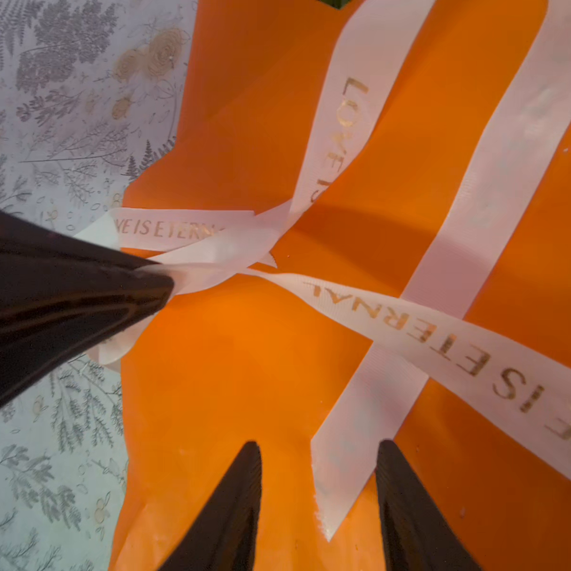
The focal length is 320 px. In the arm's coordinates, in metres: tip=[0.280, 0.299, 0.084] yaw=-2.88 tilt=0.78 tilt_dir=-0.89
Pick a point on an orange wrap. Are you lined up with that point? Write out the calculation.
Orange wrap: pixel (240, 365)
Going straight down, the gripper lands at: (352, 432)
Gap right in the image ≈ -0.054 m
Gap up in the image ≈ 0.024 m
Image right, in the arm's axes = (cos(yaw), sin(yaw)) = (cos(-2.88), sin(-2.88)) = (-0.966, -0.259)
Image up, in the arm's axes = (-sin(yaw), cos(yaw)) = (0.259, -0.966)
Move = gap right * image right + gap up * image up = -0.054 * (-0.966, -0.259) + 0.024 * (0.259, -0.966) = (0.058, -0.009) m
Goal = tip + move = (0.280, 0.299) + (0.058, -0.009) = (0.338, 0.290) m
Distance to move = sqrt(0.058^2 + (-0.009)^2) = 0.059 m
Lined up (within 0.02 m)? 0.059 >= 0.02, so no
